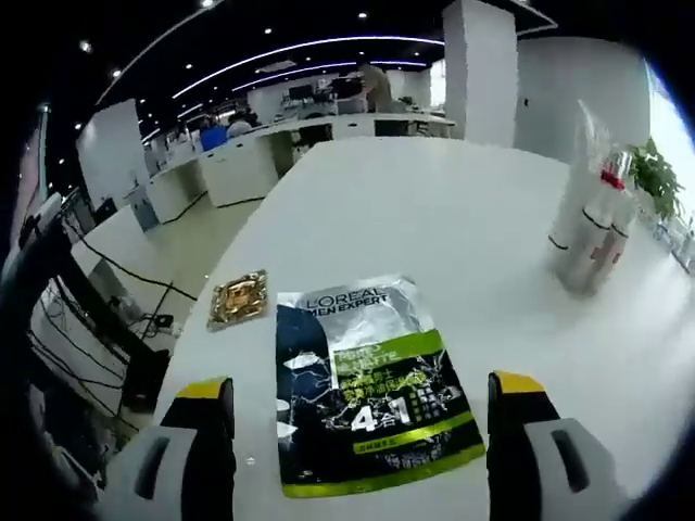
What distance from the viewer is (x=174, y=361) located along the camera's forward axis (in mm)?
146

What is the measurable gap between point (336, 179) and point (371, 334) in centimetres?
34.0

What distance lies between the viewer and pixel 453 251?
0.731 feet

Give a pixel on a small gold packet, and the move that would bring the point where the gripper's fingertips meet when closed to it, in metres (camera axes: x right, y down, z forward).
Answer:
(238, 299), offset (-0.111, -0.028, 0.072)

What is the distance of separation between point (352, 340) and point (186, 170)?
355.1 cm

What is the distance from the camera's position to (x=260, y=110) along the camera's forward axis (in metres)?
4.19

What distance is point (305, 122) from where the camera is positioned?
2110 millimetres

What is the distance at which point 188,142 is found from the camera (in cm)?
184.9

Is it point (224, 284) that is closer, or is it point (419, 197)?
point (224, 284)

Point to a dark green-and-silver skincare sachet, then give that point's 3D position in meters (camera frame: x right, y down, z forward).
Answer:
(364,380), at (0.004, 0.065, 0.133)

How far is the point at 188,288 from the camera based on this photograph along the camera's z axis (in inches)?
52.29

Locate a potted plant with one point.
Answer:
[657,174]

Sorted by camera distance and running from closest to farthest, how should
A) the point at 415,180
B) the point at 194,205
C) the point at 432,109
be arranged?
the point at 415,180 → the point at 194,205 → the point at 432,109

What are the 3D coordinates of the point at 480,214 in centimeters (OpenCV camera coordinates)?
(17.1, -8.5, 27.9)

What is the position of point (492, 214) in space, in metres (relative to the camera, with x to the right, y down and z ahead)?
(0.192, -0.087, 0.279)

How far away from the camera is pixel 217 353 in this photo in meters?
0.15

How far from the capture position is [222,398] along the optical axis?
0.241 feet

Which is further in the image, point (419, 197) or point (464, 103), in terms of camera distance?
point (464, 103)

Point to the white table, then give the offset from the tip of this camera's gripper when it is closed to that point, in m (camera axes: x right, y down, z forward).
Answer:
[434,206], offset (0.110, -0.146, 0.175)

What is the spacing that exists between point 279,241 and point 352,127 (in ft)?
6.50

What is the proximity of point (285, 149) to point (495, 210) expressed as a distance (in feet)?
9.46
